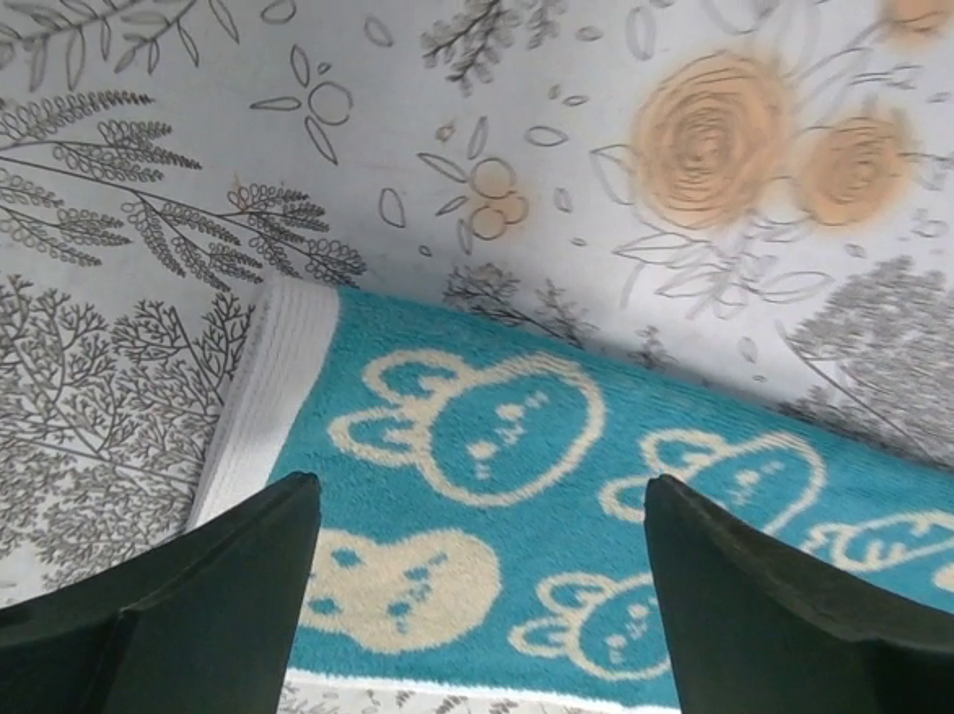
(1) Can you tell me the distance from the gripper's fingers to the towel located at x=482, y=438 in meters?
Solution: 0.032
